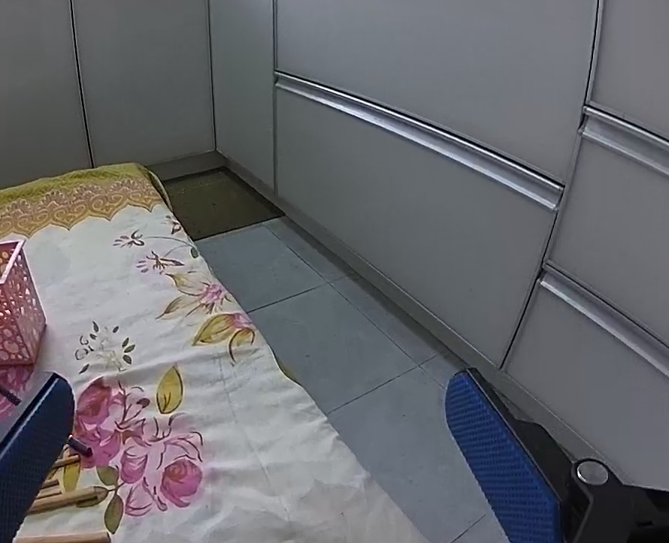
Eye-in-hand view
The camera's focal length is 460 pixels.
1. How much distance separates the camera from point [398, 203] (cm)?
It's about 81.3 centimeters away.
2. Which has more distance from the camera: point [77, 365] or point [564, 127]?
Looks like point [564, 127].
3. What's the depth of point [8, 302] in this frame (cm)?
Somewhere near 32.5 centimeters.
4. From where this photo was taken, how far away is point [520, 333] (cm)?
It's roughly 66.2 centimeters from the lens.
